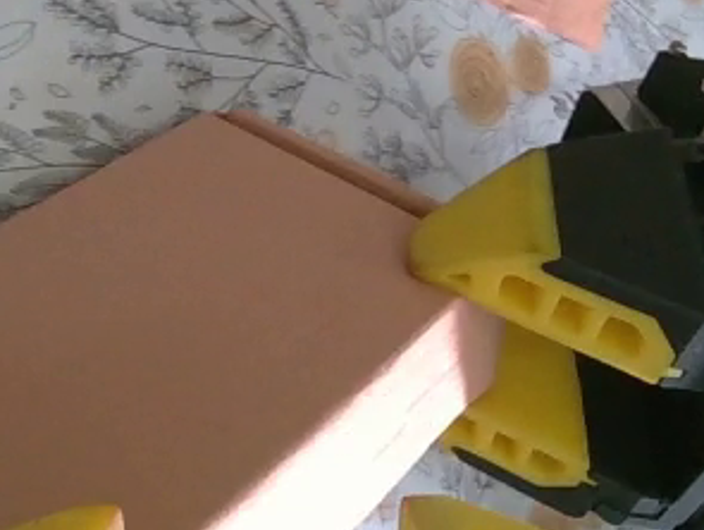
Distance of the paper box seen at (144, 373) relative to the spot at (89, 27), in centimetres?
Roughly 12.4 cm.
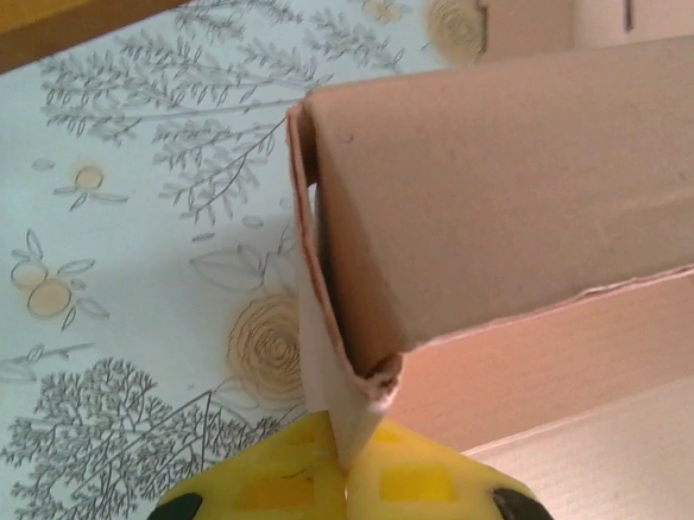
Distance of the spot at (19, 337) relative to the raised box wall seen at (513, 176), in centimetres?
Roughly 15.2 cm.
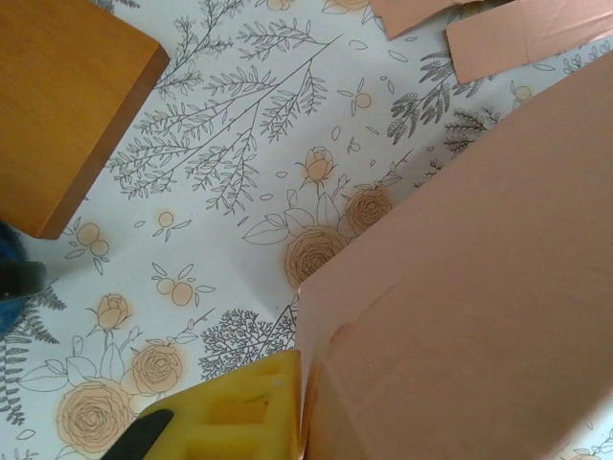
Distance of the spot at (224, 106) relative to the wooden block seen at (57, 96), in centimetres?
Roughly 8.4 cm.
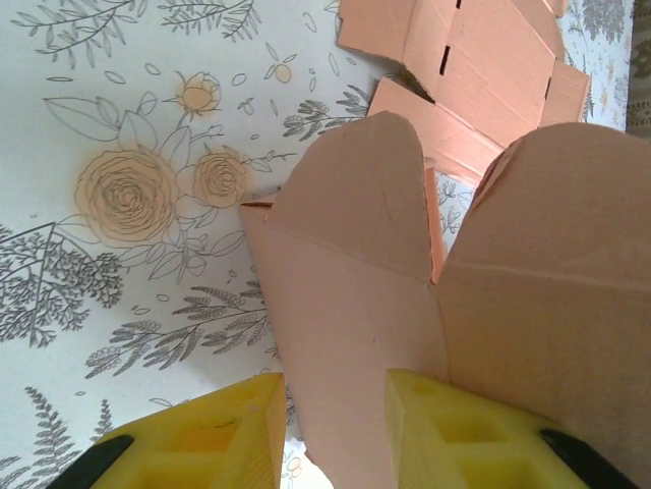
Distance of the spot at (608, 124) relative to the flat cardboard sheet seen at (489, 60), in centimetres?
Roughly 29.6 cm.
